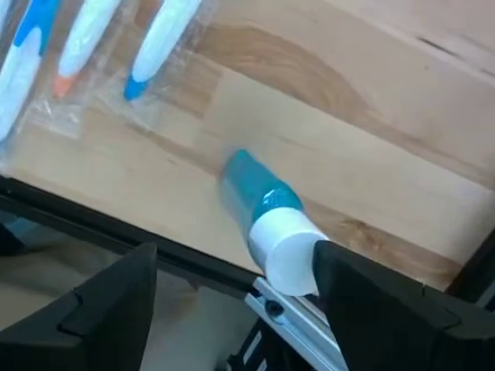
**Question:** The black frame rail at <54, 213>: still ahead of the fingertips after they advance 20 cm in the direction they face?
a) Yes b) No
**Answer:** b

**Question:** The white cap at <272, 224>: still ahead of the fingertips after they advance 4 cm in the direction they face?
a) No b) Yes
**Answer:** a

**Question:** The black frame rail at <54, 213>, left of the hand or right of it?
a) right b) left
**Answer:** b

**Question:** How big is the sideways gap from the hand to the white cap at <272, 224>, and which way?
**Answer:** Right by 1.1 cm.

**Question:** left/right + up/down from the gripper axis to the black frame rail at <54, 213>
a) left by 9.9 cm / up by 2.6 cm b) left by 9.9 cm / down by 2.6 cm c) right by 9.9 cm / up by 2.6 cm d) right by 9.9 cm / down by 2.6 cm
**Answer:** b

